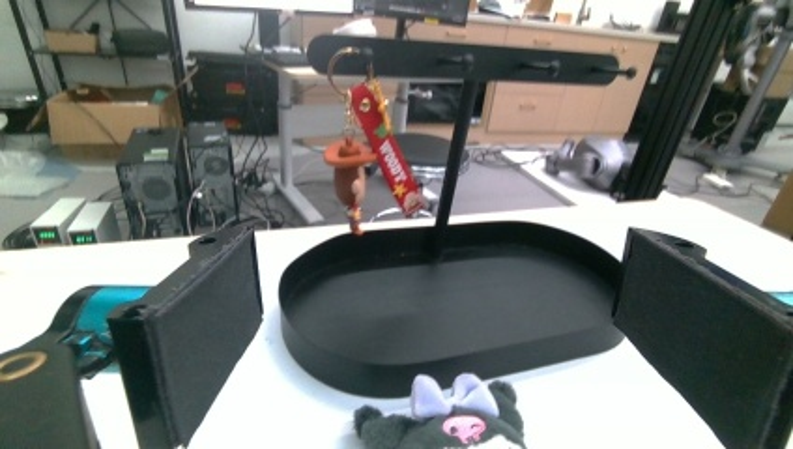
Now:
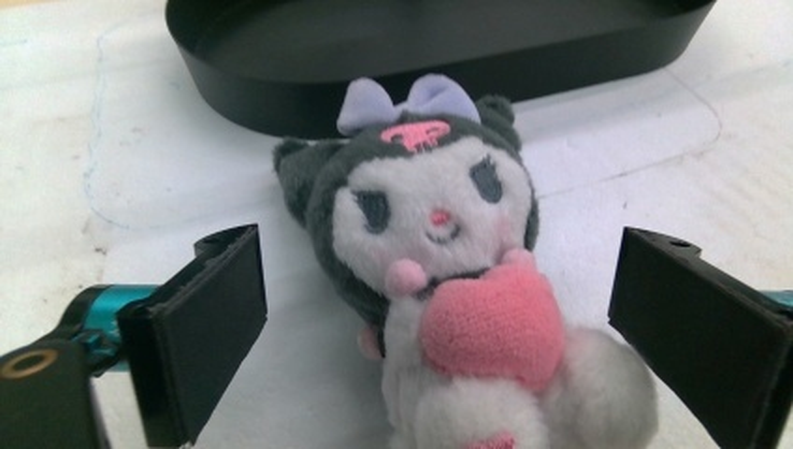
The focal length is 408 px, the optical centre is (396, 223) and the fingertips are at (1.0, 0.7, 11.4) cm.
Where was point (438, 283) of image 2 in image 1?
out of view
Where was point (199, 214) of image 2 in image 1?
out of view
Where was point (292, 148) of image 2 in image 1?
[371, 415]
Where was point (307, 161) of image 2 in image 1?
[387, 432]
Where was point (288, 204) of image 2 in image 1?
out of view
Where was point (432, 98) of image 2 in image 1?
[468, 393]
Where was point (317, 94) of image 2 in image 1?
[381, 369]
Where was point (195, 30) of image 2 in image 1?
[284, 295]
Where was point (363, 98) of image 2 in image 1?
[428, 395]
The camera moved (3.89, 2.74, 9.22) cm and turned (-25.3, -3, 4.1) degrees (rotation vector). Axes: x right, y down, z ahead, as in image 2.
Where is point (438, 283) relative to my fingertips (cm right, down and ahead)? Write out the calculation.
Same point in image 1: out of view, so can't triangulate
Depth ≈ 8.8 cm
Right of the camera = (x - centre x) * depth / focal length = (438 - 396) * 8.8 / 408 = 0.9 cm
Down from the camera = (y - centre y) * depth / focal length = (283 - 223) * 8.8 / 408 = 1.3 cm
From the fingertips = (right, down, depth) - fingertips = (0.9, 1.3, 8.8) - (1.0, 0.7, 11.4) = (-0.1, 0.6, -2.6) cm
Would the fingertips close on that exact spot? maybe
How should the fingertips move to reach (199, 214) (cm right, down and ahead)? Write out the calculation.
Same point in image 1: out of view, so can't triangulate
Depth ≈ 15.6 cm
Right of the camera = (x - centre x) * depth / focal length = (199 - 396) * 15.6 / 408 = -7.5 cm
Down from the camera = (y - centre y) * depth / focal length = (214 - 223) * 15.6 / 408 = -0.3 cm
From the fingertips = (right, down, depth) - fingertips = (-7.5, -0.3, 15.6) - (1.0, 0.7, 11.4) = (-8.5, -1.0, 4.2) cm
Would the fingertips close on that exact spot? no
